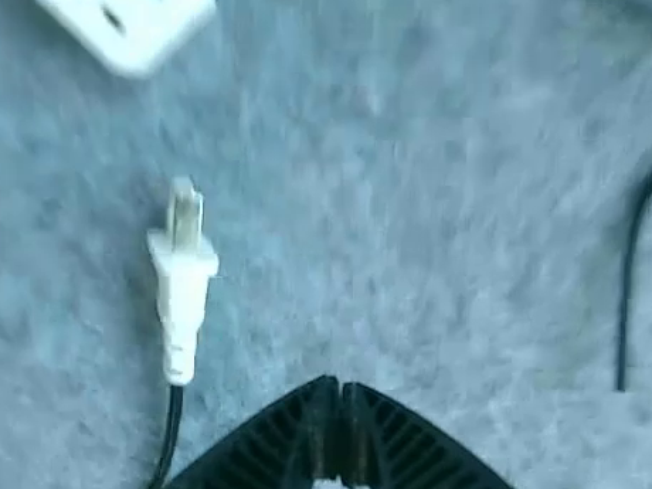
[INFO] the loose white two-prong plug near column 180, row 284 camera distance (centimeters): 17
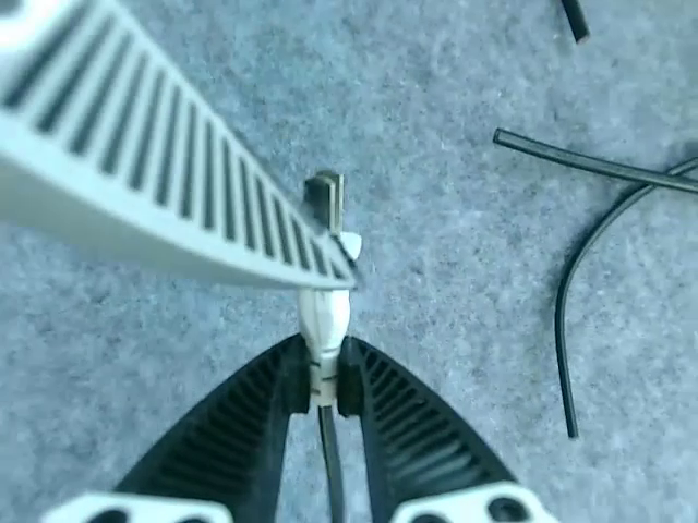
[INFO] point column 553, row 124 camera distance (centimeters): 18
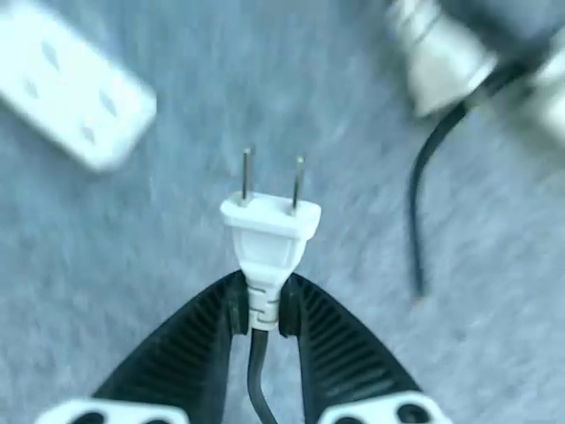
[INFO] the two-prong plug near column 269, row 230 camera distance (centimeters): 11
